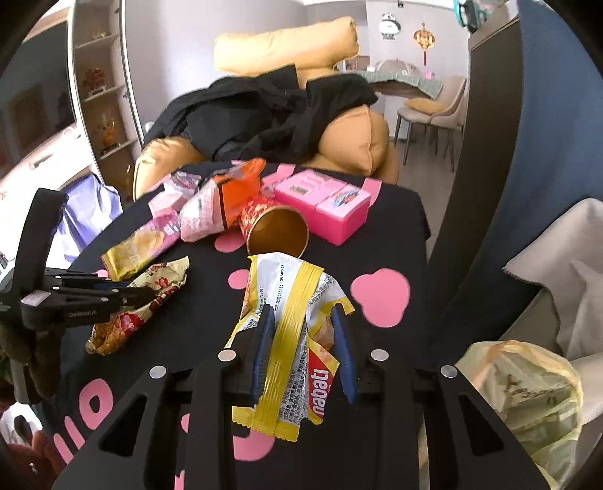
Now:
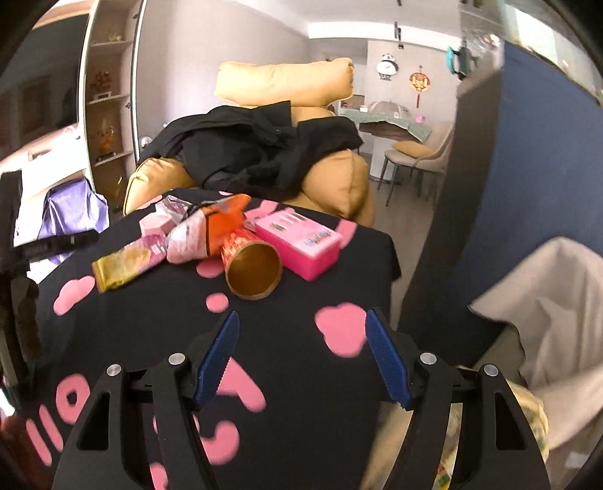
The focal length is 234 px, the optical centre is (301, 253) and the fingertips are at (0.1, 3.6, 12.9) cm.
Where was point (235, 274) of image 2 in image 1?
[257, 246]
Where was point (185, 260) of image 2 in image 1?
[201, 237]
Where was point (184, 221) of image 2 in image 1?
[195, 195]
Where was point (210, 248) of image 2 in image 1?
[227, 220]
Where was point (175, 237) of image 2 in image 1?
[187, 213]
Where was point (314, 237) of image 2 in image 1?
[340, 197]
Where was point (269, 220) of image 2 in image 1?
[289, 183]
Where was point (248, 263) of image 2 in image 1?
[270, 232]
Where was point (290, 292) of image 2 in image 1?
[320, 260]
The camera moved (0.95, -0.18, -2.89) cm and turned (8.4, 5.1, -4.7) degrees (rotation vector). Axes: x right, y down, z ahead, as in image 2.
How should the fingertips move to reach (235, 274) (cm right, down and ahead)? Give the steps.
Match in image 1: (257, 246)
Lens distortion: small
Corrected for the turn = (257, 246) rotated by (-8.4, -5.1, 4.7) degrees = (234, 276)
Disparity in y = 276 - 274 = 2 px, too small to triangulate
Depth by eye ≈ 26.4 cm
Right of the camera ≈ -7.7 cm
Down from the camera ≈ 2.4 cm
Offset = (right, down, depth) - fingertips = (-7.7, 2.4, 26.4) - (0.1, 3.6, 12.9) = (-7.8, -1.2, 13.5) cm
Between the fingers? no
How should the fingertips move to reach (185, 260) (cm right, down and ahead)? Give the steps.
Match in image 1: (201, 237)
Lens distortion: small
Corrected for the turn = (201, 237) rotated by (-8.4, -5.1, 4.7) degrees = (176, 262)
Disparity in x = 176 - 185 = -9 px, too small to triangulate
Depth by eye ≈ 28.9 cm
Right of the camera ≈ -15.7 cm
Down from the camera ≈ 0.9 cm
Offset = (right, down, depth) - fingertips = (-15.7, 0.9, 28.9) - (0.1, 3.6, 12.9) = (-15.8, -2.7, 16.0) cm
Between the fingers? no
